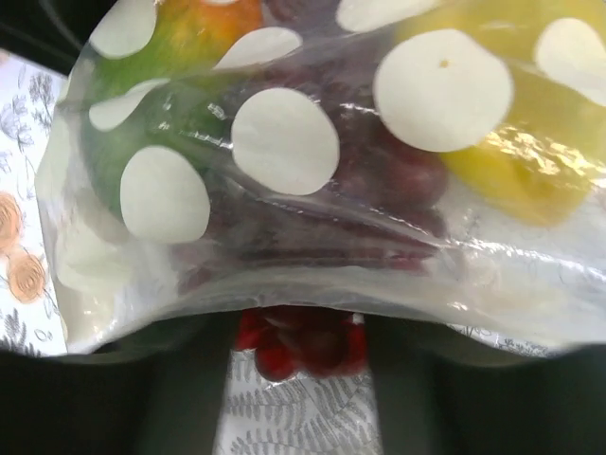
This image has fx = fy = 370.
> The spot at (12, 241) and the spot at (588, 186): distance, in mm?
276 millimetres.
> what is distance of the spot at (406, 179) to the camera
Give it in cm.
9.2 centimetres.
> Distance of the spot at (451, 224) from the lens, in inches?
3.7 inches.
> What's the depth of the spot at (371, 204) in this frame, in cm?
9.4 centimetres.
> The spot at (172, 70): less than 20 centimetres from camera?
Yes.
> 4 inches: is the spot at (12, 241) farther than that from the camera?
Yes.
